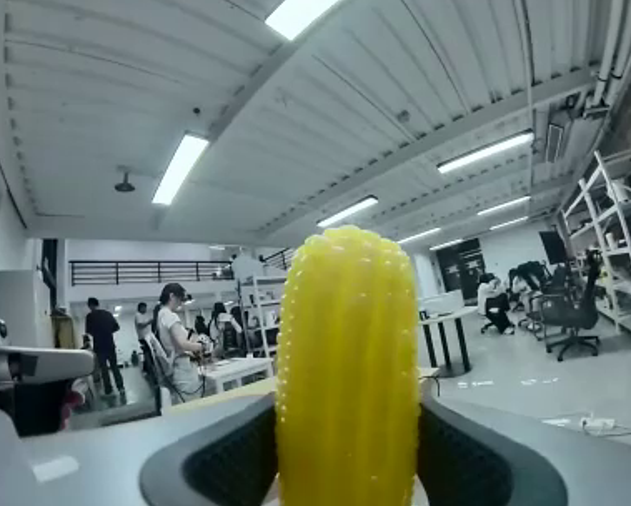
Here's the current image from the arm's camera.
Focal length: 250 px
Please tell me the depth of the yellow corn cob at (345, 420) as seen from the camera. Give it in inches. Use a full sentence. The estimated depth of the yellow corn cob at (345, 420) from the camera is 2.6 inches.
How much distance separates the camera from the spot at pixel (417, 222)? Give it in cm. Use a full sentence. Measured from the camera, the spot at pixel (417, 222) is 494.0 centimetres away.
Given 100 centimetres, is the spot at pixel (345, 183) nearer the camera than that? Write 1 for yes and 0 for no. 0
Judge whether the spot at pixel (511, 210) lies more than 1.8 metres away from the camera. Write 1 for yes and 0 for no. 1
